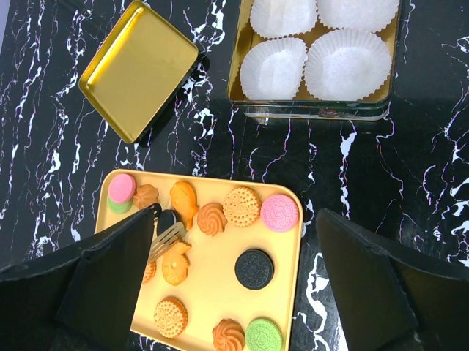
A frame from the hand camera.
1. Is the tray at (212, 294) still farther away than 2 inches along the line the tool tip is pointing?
No.
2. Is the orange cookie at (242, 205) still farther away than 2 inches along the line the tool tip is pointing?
Yes.
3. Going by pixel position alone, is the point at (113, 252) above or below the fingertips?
The point at (113, 252) appears below the fingertips in the picture.
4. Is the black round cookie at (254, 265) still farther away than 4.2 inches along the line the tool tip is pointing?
No.
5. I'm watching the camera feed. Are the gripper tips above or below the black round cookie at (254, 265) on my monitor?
In the picture, the gripper tips are above the black round cookie at (254, 265).
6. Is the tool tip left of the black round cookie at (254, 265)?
Yes.
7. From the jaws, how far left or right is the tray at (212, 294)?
1.1 inches to the left to line up with the tray at (212, 294).
